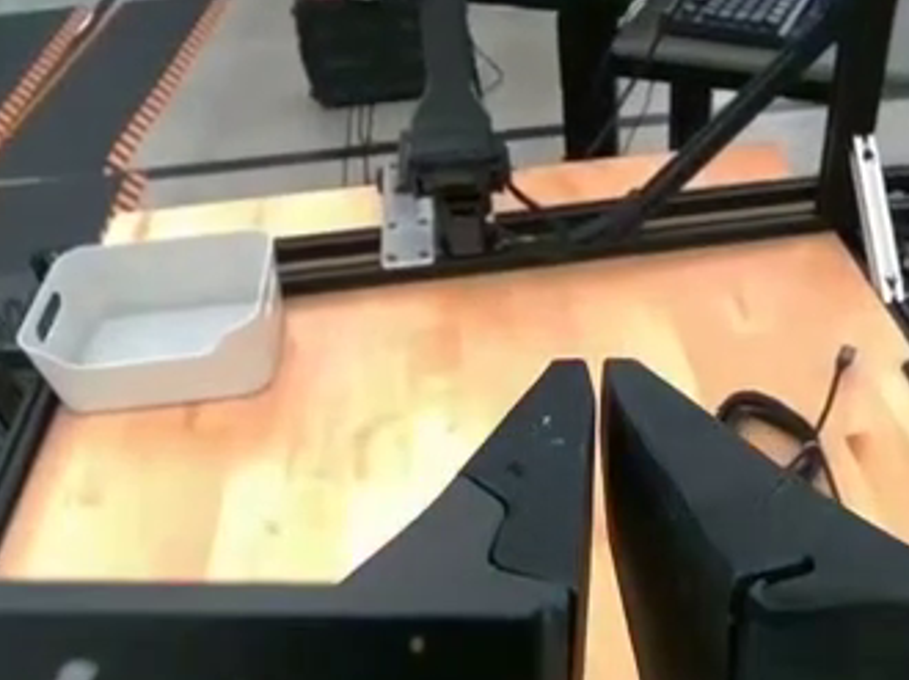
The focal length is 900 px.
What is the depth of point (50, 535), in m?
0.645
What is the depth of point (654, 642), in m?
0.085
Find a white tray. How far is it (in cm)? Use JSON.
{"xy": [150, 323], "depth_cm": 81.2}
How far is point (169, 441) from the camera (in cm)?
71.2
